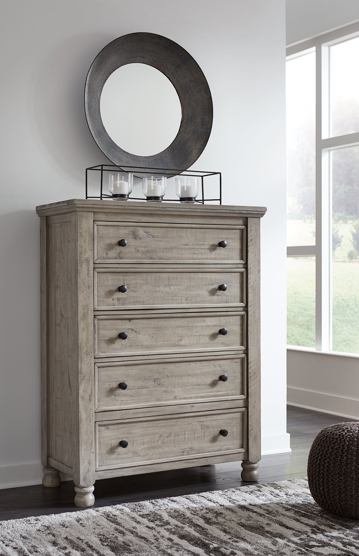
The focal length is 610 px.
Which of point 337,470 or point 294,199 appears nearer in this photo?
point 337,470

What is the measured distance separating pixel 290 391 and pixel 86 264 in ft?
9.03

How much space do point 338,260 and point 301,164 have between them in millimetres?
860

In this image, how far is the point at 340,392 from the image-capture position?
14.0 feet

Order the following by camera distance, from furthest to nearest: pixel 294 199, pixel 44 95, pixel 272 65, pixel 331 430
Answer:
pixel 294 199 → pixel 272 65 → pixel 44 95 → pixel 331 430

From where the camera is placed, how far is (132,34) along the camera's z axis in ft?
9.48

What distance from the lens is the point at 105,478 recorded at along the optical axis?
2.61m

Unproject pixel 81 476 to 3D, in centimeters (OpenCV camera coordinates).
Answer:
(-38, 77, 237)

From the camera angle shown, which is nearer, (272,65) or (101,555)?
(101,555)

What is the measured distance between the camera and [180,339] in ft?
8.49

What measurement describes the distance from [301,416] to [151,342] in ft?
6.63

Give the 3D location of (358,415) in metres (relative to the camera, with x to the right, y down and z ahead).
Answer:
(1.20, 0.92, 4.09)

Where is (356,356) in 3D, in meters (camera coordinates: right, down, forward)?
(1.22, 0.54, 4.20)

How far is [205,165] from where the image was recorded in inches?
124

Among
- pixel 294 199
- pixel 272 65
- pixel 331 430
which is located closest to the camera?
pixel 331 430

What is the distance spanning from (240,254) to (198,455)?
894 mm

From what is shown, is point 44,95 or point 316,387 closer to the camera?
point 44,95

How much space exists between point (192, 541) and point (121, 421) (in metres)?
0.58

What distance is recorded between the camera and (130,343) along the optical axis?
249cm

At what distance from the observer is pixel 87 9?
2863 mm

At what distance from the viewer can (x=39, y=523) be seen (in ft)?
7.25

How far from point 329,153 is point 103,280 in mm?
2747

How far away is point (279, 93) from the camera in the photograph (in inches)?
132
